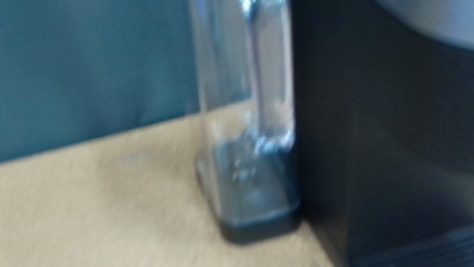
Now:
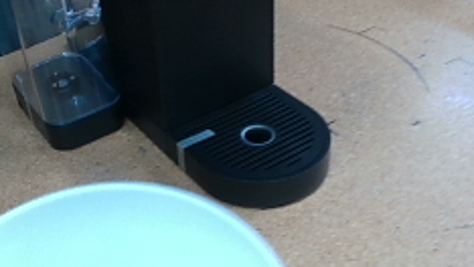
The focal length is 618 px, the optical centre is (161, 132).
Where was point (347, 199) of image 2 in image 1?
out of view
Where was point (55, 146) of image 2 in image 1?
[225, 237]
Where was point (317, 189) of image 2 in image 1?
out of view
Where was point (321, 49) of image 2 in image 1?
out of view
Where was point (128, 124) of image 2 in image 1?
[305, 227]
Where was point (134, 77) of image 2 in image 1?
[319, 193]
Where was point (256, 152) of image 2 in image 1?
out of view
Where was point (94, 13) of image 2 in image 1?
[289, 140]
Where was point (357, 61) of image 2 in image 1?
out of view
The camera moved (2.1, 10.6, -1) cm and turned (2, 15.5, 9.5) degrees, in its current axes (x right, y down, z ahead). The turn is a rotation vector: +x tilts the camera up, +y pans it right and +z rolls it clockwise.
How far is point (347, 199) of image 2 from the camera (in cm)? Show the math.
Match in image 1: out of view, so can't triangulate
Estimated depth ≈ 48.7 cm
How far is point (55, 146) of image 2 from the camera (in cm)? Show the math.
Match in image 1: (225, 237)
Lens distortion: small
With the camera's turn undone = (225, 237) rotated by (-2, -15.5, -9.5) degrees = (76, 262)
Parallax in y = 262 - 146 = 116 px
Pixels from centre = 262 - 132 = 130 px
Depth = (focal length × move down - pixels from centre × move ahead) / parallax = (618 × 10.6 - 130 × (-1)) / 116 = (6550.8 - (-130)) / 116 = 6680.8 / 116 = 57.6 cm
